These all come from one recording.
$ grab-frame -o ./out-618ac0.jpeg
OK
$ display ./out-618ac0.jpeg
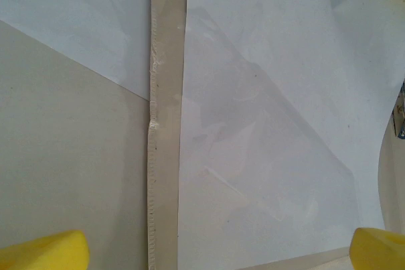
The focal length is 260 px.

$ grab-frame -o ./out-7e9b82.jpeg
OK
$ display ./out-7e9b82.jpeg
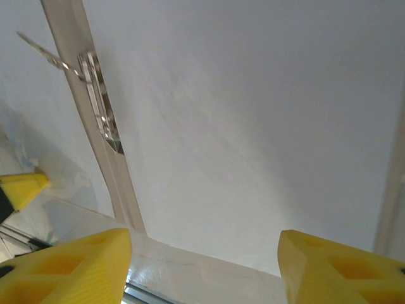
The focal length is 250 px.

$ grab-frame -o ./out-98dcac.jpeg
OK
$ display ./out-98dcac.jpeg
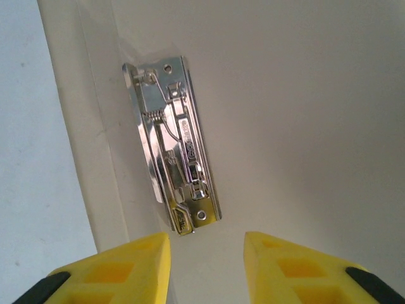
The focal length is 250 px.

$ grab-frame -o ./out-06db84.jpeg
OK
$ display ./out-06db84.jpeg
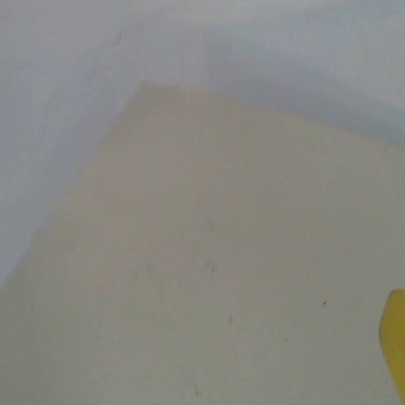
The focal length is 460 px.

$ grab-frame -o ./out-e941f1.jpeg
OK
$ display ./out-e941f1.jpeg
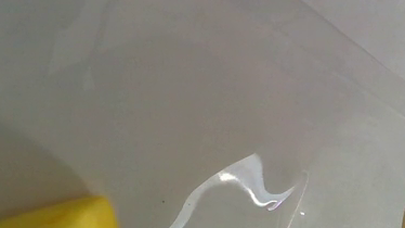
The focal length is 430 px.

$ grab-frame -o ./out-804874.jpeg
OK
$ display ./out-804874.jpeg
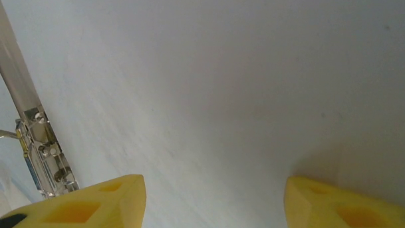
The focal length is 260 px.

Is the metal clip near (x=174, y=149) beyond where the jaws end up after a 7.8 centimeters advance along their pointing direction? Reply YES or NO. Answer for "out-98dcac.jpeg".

NO

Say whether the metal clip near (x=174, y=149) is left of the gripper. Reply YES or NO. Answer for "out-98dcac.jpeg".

YES

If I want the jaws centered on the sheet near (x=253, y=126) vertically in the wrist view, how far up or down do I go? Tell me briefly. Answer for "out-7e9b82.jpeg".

1.1 centimeters up in the wrist view.

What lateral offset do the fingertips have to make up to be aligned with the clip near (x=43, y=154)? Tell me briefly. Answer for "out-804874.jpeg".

12.0 centimeters left, approximately.

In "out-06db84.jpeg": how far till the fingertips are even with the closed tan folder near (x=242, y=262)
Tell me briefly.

9.4 centimeters more.

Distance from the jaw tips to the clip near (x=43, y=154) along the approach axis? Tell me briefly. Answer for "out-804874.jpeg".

7.4 centimeters along the approach axis.

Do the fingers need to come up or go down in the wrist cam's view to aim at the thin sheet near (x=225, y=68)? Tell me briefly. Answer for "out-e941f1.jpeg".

Up, toward the thin sheet near (x=225, y=68).

